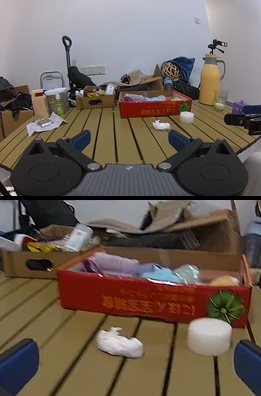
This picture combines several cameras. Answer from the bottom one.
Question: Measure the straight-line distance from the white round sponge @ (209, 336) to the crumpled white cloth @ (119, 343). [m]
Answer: approx. 0.117 m

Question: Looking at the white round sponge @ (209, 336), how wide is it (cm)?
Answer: approx. 5.9 cm

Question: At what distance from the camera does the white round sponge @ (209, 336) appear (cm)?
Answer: approx. 38.8 cm

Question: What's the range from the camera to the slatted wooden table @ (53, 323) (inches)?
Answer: approx. 19.1 in

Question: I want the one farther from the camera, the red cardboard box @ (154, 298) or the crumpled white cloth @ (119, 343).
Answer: the red cardboard box

